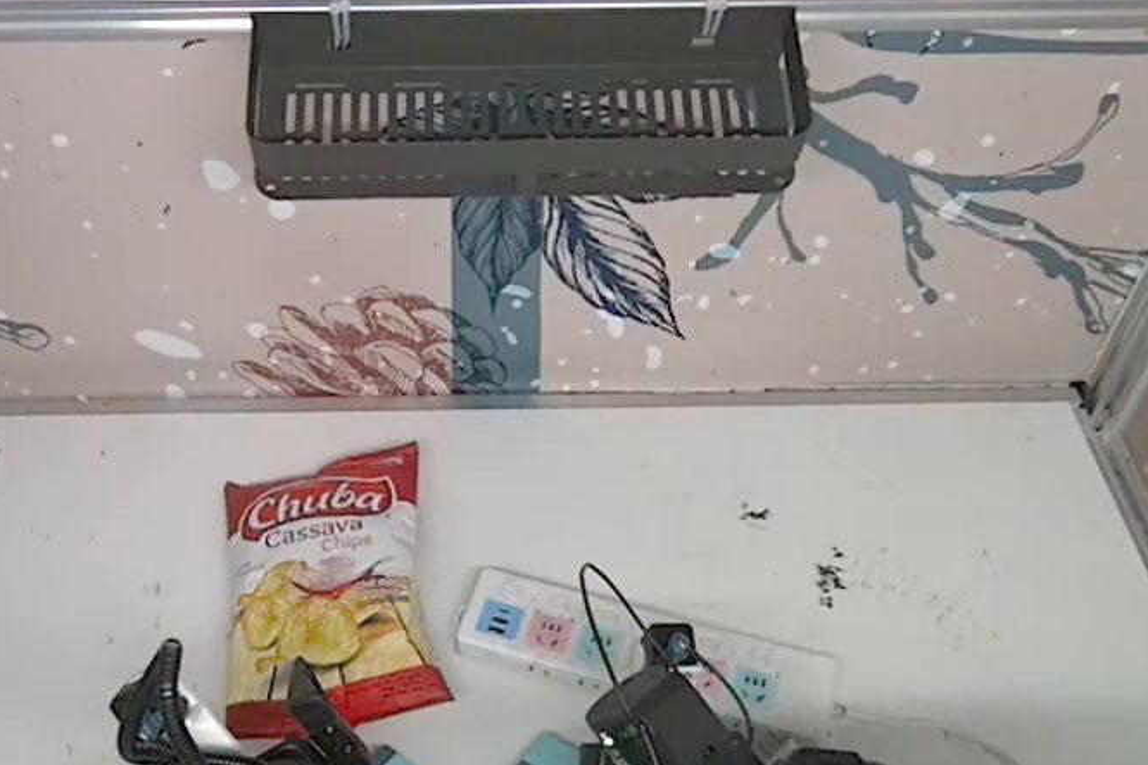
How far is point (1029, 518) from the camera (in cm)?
115.4
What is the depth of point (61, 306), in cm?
120.4
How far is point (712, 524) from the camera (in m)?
1.134
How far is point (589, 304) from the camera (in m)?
1.206
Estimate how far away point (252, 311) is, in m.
1.207
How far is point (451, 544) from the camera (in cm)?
111.5
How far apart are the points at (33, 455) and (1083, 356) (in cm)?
102.7
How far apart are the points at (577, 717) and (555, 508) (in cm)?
21.8
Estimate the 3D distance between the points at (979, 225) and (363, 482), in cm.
60.2
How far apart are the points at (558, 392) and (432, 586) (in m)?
0.286
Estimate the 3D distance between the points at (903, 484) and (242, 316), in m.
0.643
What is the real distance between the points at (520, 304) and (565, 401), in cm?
12.2
